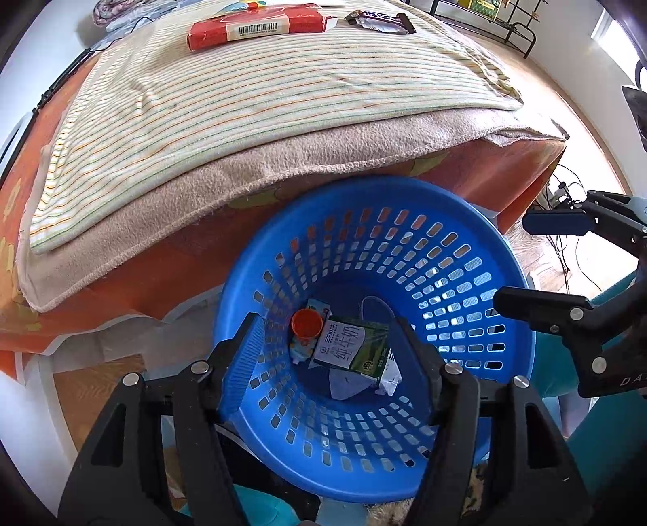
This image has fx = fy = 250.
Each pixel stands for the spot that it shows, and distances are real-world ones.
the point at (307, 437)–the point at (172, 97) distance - 29.3 cm.
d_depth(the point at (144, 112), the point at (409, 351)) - 4.0 cm.
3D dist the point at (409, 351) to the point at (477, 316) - 18.7 cm.
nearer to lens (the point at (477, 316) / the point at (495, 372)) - The point at (495, 372).
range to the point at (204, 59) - 14.9 cm.
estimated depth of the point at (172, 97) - 13.1 cm.
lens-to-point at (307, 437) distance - 17.2 cm.
